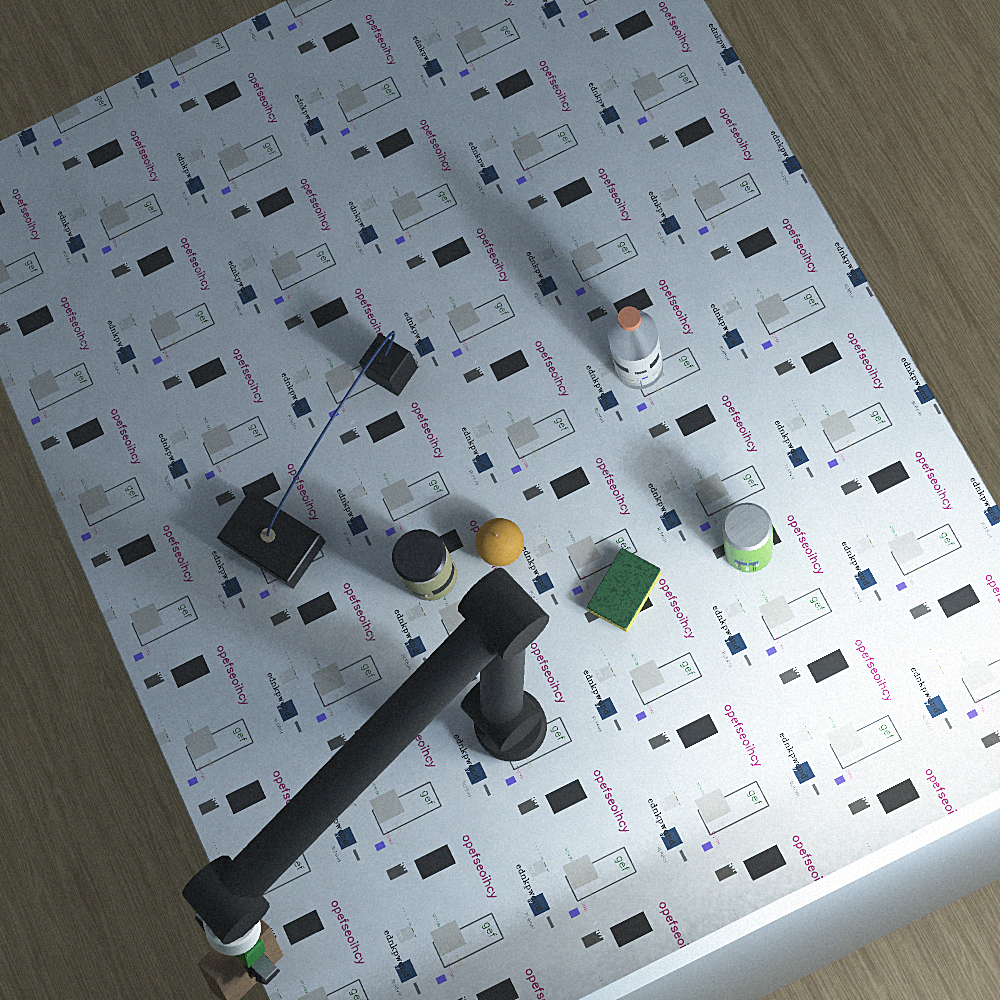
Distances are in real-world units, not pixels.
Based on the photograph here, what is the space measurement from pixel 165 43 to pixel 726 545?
186.5cm

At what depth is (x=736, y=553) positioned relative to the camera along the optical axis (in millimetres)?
3087

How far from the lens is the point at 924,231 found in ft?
13.525

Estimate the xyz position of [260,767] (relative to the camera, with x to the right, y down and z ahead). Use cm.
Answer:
(-32.6, 36.4, 318.2)

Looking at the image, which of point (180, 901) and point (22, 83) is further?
point (22, 83)

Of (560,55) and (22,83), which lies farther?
(22,83)

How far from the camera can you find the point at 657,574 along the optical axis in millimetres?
3162

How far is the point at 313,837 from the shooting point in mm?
2784

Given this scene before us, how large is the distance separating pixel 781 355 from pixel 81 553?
3.356ft

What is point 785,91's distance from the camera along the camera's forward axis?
13.883 ft

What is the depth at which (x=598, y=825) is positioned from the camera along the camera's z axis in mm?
3102

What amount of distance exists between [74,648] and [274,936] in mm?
1201

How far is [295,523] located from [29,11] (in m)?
1.693

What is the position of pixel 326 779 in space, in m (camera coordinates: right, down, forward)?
(-0.205, 0.330, 2.759)

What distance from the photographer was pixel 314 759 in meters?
3.176

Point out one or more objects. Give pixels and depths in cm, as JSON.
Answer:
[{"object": "bottle", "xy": [635, 348], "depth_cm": 312.7}]

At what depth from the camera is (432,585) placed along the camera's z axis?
10.313ft
